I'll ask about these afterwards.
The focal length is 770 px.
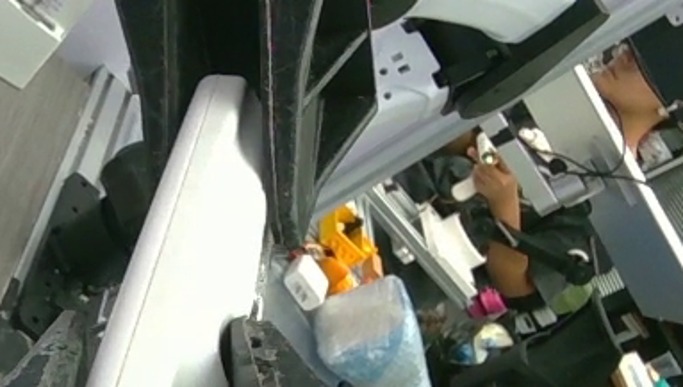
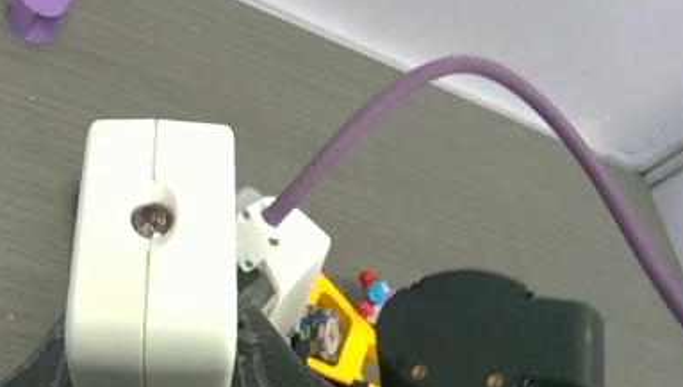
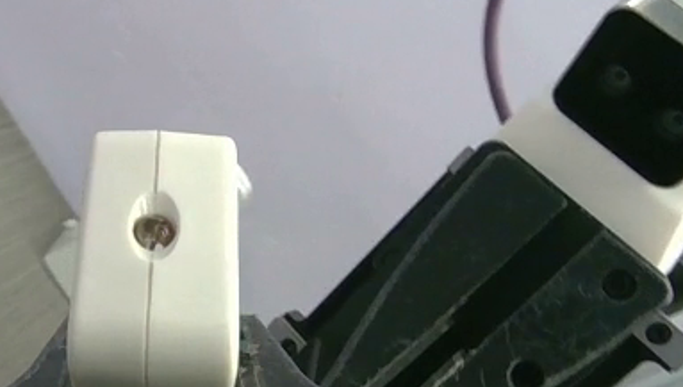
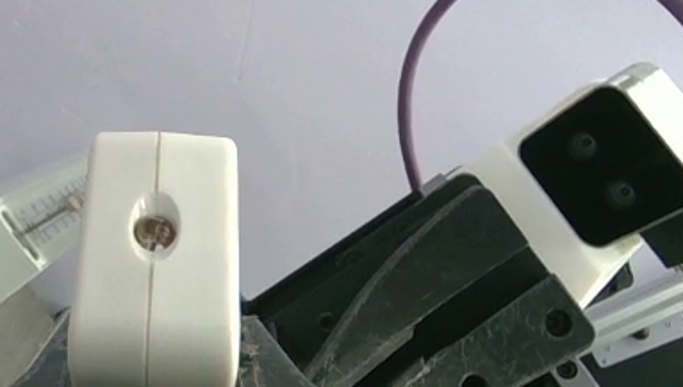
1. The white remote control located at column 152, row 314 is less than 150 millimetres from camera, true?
Yes.
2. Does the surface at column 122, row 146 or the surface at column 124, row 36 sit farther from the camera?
The surface at column 124, row 36.
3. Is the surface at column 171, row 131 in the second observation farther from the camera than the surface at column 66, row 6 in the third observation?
No.
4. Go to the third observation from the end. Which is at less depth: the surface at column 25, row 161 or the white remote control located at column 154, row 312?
The white remote control located at column 154, row 312.
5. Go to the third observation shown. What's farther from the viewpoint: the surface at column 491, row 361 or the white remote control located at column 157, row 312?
The surface at column 491, row 361.
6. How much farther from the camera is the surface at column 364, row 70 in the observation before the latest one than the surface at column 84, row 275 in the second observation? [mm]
740 millimetres.
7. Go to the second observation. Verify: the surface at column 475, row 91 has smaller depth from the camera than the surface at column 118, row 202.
No.
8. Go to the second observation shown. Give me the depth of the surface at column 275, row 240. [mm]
About 299 millimetres.
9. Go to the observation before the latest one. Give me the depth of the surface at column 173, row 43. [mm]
About 823 millimetres.
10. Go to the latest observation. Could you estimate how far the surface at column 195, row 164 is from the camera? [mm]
About 95 millimetres.
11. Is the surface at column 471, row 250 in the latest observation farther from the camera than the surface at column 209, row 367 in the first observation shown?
Yes.
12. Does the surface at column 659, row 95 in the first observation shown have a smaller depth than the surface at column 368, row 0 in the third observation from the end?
No.
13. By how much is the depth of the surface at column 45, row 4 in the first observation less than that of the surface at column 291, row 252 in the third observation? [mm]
200 millimetres.
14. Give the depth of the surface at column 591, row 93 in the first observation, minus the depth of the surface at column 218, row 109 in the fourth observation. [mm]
190 millimetres.
